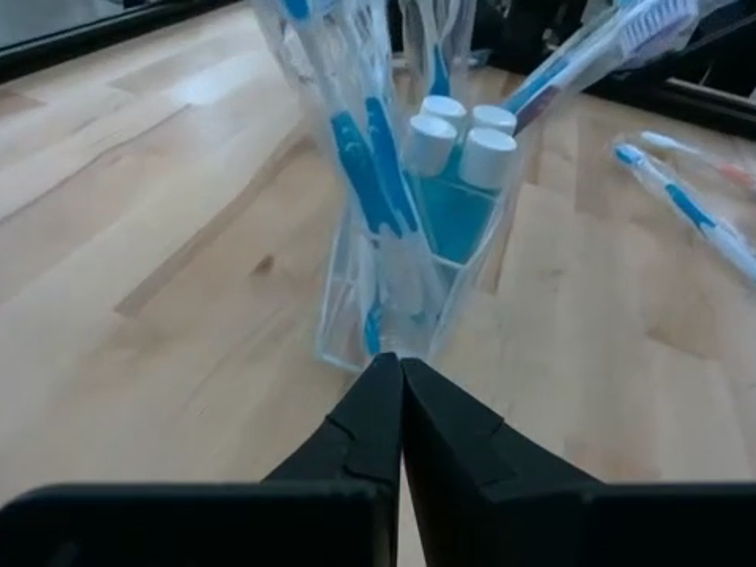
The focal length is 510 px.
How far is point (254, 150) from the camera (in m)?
0.383
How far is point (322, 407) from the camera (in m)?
0.226
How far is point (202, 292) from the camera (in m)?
0.267
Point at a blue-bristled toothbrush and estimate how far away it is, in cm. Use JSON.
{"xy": [640, 29], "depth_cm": 23.8}
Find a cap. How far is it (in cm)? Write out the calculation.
Location: (490, 147)
Endpoints: (477, 186), (495, 131)
Apparent size = sqrt((495 - 477)^2 + (186 - 131)^2) = 58 px
Actual size: about 2.6 cm
Depth = focal length * actual size / apparent size = 510 * 2.6 / 58 = 22.9 cm
